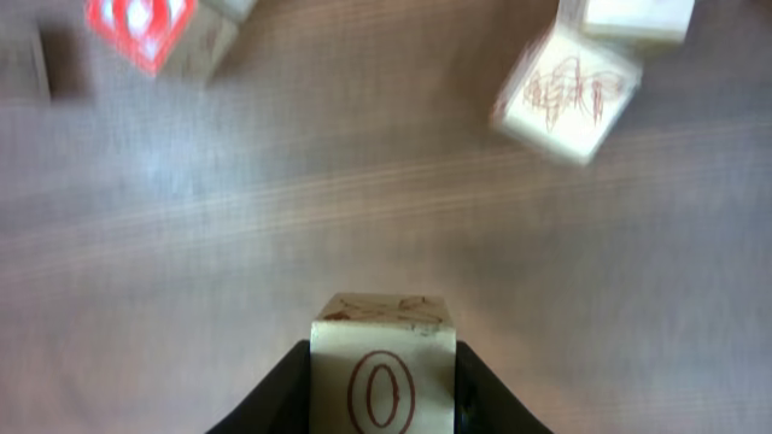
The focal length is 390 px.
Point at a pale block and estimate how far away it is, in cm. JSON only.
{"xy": [381, 335], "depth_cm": 8.1}
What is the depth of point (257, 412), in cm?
6.0
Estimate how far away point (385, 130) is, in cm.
15.5
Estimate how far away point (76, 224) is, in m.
0.174
